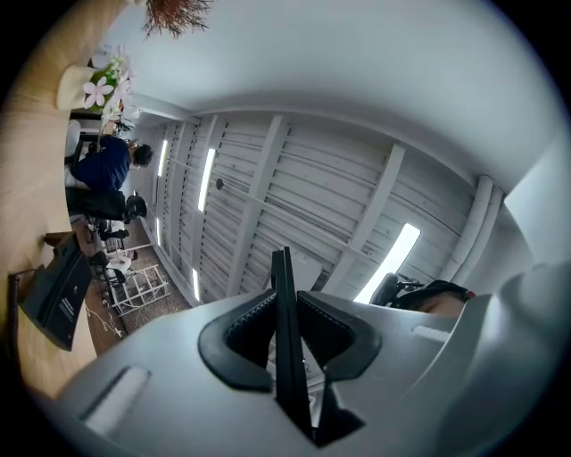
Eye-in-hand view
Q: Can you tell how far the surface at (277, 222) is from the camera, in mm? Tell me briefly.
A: Measured from the camera, the surface at (277, 222) is 2360 mm away.
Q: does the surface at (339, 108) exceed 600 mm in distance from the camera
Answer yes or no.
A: Yes
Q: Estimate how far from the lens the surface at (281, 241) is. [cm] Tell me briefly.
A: The surface at (281, 241) sits 239.1 cm from the camera.
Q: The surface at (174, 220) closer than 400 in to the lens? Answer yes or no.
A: Yes
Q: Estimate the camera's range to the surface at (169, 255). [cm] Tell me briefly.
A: The distance between the lens and the surface at (169, 255) is 447.0 cm.
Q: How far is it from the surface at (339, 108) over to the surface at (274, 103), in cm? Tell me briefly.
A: A string stretched from the surface at (339, 108) to the surface at (274, 103) would measure 94.4 cm.
